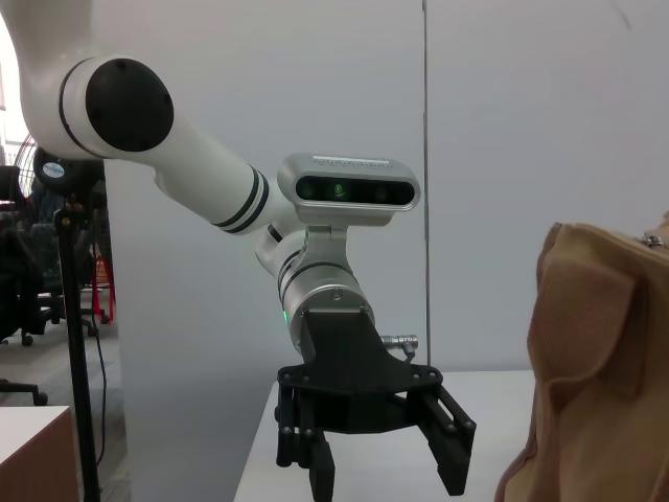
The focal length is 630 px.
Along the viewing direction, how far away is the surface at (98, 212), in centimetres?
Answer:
156.8 cm.
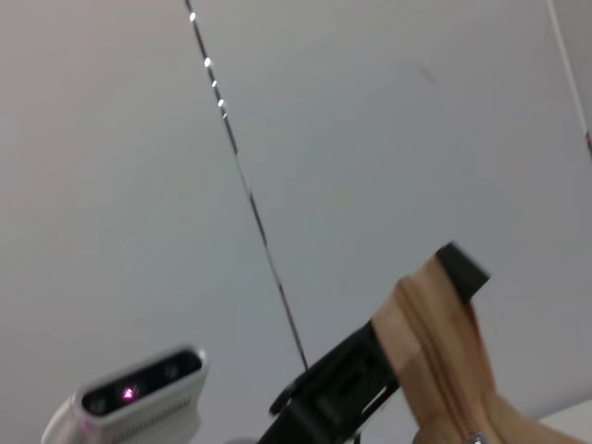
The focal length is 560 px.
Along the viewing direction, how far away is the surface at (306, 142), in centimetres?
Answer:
63.6 cm.
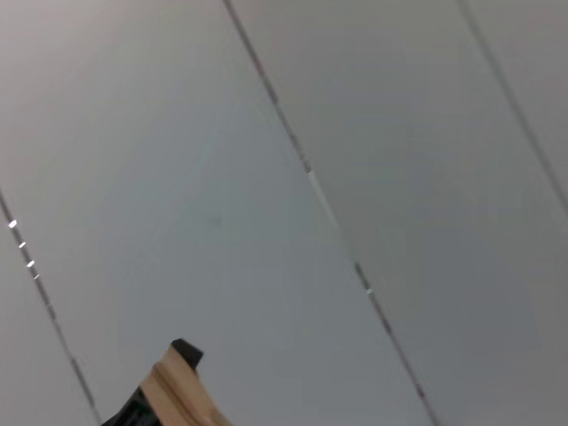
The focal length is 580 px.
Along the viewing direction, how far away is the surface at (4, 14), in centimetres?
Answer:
75.8 cm.
